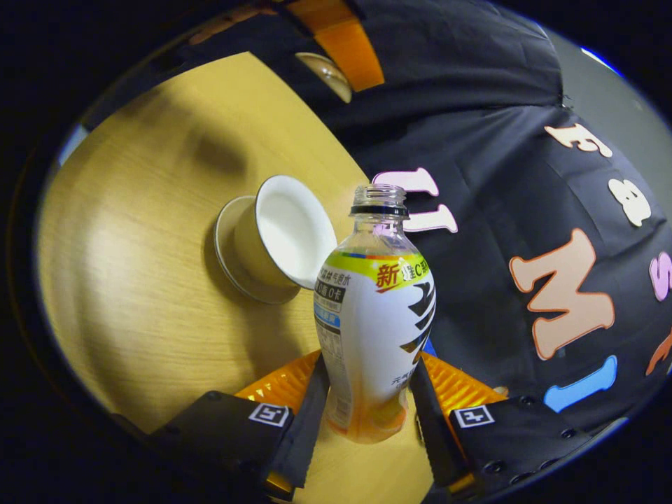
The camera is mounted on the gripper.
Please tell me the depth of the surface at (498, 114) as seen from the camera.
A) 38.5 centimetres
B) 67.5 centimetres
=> B) 67.5 centimetres
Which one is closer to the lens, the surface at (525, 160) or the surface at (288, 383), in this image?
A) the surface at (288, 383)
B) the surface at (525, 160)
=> A) the surface at (288, 383)
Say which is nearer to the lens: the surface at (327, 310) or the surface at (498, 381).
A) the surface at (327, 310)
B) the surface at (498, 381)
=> A) the surface at (327, 310)
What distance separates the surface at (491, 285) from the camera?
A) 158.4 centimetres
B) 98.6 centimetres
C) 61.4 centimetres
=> C) 61.4 centimetres
